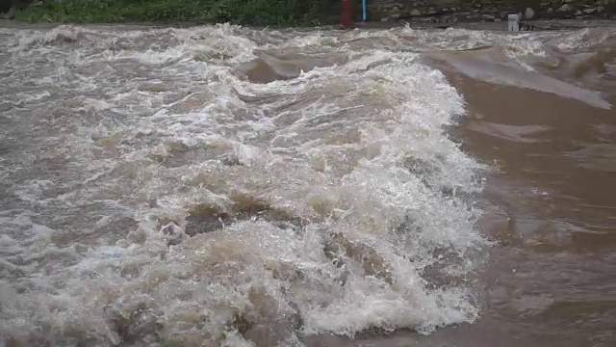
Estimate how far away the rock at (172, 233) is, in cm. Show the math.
Edges: (167, 223), (179, 243)
Actual size: about 14.4 cm
Apparent size = sqrt((179 - 167)^2 + (243 - 223)^2) = 23 px
Focal length: about 690 px
Depth = focal length * actual size / apparent size = 690 * 14.4 / 23 = 432.0 cm
